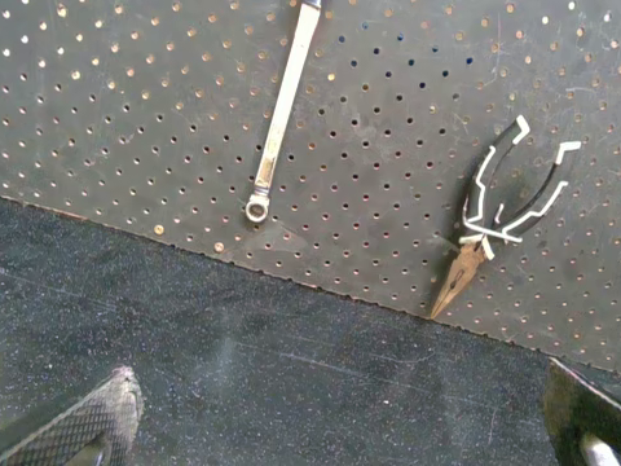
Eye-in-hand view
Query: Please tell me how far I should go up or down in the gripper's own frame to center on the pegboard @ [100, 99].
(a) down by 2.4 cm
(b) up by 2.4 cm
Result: b
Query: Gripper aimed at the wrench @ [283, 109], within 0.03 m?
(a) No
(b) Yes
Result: a
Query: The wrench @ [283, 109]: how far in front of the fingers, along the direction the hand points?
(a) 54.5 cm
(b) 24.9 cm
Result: b
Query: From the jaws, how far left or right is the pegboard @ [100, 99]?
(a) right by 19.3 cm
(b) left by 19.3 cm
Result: b
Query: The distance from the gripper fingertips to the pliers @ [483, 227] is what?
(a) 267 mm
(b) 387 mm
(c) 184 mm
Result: a
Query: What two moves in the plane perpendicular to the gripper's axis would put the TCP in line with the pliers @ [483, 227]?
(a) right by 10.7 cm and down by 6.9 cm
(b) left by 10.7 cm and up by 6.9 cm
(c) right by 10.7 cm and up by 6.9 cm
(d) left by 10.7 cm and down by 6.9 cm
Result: a
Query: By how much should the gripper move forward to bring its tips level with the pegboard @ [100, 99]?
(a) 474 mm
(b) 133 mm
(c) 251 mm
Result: c
